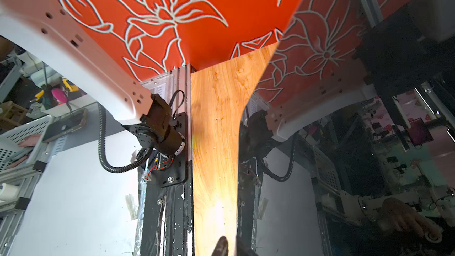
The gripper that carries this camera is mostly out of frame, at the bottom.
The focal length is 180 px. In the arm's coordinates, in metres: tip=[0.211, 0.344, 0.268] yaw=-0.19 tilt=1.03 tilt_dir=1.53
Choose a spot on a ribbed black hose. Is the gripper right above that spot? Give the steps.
Ribbed black hose: pixel (144, 153)
Going straight down, the gripper lands at: (243, 244)
Gap right in the image ≈ -0.259 m
Gap up in the image ≈ 0.176 m
Image right, in the arm's axes = (cos(yaw), sin(yaw)) = (cos(-0.19), sin(-0.19)) = (0.982, -0.189)
Image up, in the arm's axes = (-sin(yaw), cos(yaw)) = (0.189, 0.982)
Move = gap right × image right + gap up × image up = -0.259 × (0.982, -0.189) + 0.176 × (0.189, 0.982) = (-0.221, 0.222) m
Goal = tip + move = (0.211, 0.344) + (-0.221, 0.222) = (-0.010, 0.566) m
Distance to move = √((-0.221)² + 0.222²) = 0.313 m
Lined up (within 0.02 m)? 0.313 ≥ 0.02, so no
